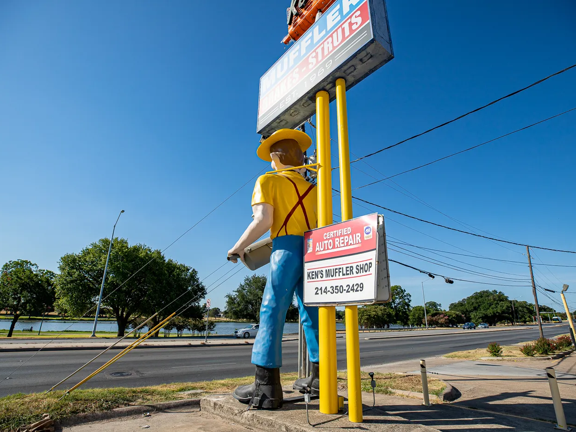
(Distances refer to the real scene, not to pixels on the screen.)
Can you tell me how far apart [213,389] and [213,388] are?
0.18 metres

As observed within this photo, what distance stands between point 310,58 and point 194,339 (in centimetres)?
2549

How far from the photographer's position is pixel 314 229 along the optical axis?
3.23 m

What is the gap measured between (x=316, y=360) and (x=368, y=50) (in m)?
3.37

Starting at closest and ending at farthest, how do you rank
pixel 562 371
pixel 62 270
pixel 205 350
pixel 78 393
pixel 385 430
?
pixel 385 430, pixel 78 393, pixel 562 371, pixel 205 350, pixel 62 270

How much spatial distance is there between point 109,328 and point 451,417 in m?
83.1

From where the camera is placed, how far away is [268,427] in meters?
2.88

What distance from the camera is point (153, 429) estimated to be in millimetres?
3150

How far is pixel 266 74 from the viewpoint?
4759mm

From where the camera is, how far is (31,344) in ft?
46.9

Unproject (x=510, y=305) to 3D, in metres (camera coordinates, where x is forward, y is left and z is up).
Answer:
(74.56, -52.59, -21.20)

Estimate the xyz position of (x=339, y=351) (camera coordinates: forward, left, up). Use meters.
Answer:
(15.57, -2.55, -6.67)

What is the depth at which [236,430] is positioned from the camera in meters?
3.03

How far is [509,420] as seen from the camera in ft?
12.8

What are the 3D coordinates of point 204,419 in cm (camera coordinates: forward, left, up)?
(350, 92, -225)

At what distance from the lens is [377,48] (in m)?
3.21

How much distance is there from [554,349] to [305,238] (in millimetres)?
17463

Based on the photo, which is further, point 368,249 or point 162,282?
point 162,282

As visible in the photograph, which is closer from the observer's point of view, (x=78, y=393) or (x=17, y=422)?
(x=17, y=422)

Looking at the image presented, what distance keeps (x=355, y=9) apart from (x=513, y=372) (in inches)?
406

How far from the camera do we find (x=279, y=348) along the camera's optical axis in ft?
11.2

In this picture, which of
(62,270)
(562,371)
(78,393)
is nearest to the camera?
(78,393)

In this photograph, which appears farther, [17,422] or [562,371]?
[562,371]
